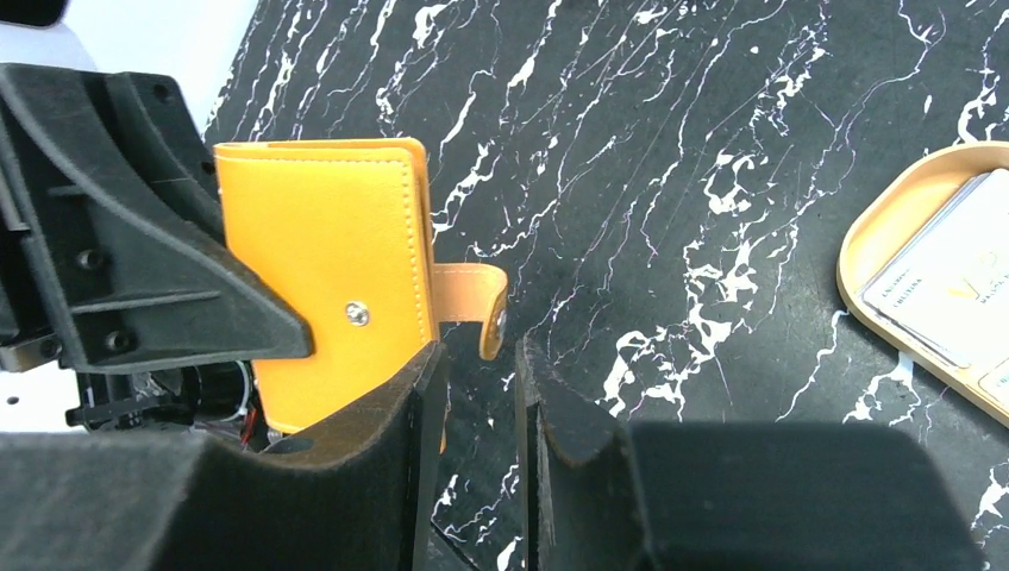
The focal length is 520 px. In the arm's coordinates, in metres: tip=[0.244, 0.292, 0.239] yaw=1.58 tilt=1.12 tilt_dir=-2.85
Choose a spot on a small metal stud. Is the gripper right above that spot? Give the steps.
Small metal stud: at (358, 315)
Where the gripper would land: (655, 365)
Error right in the picture ≈ -0.039 m
Error up in the picture ≈ 0.012 m
Picture right, in the arm's axes = (cos(yaw), sin(yaw)) = (cos(1.58), sin(1.58)) = (-0.009, 1.000)
Picture up, in the arm's axes = (-sin(yaw), cos(yaw)) = (-1.000, -0.009)
Move = error right · picture right + error up · picture up = -0.039 · (-0.009, 1.000) + 0.012 · (-1.000, -0.009) = (-0.012, -0.039) m
Target = tip + move = (0.244, 0.292) + (-0.012, -0.039) = (0.232, 0.253) m
Length of the move = √((-0.012)² + (-0.039)²) = 0.041 m
Lined up (within 0.02 m)? 0.041 ≥ 0.02, so no
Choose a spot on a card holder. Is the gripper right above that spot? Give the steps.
Card holder: at (324, 199)
Where the gripper would land: (655, 365)
Error right in the picture ≈ -0.037 m
Error up in the picture ≈ 0.044 m
Picture right, in the arm's axes = (cos(yaw), sin(yaw)) = (cos(1.58), sin(1.58)) = (-0.009, 1.000)
Picture up, in the arm's axes = (-sin(yaw), cos(yaw)) = (-1.000, -0.009)
Move = error right · picture right + error up · picture up = -0.037 · (-0.009, 1.000) + 0.044 · (-1.000, -0.009) = (-0.044, -0.037) m
Target = tip + move = (0.244, 0.292) + (-0.044, -0.037) = (0.200, 0.255) m
Length of the move = √((-0.044)² + (-0.037)²) = 0.057 m
Lined up (within 0.02 m)? 0.057 ≥ 0.02, so no
